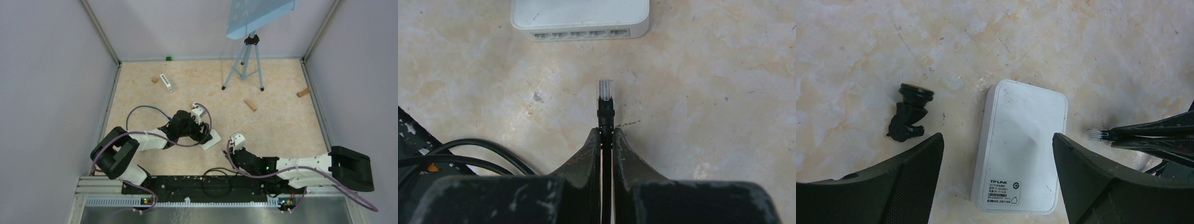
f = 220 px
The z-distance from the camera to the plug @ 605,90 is 5.8 in.
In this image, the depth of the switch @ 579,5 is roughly 6.2 in.
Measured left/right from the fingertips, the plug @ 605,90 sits 0.1 in to the left.
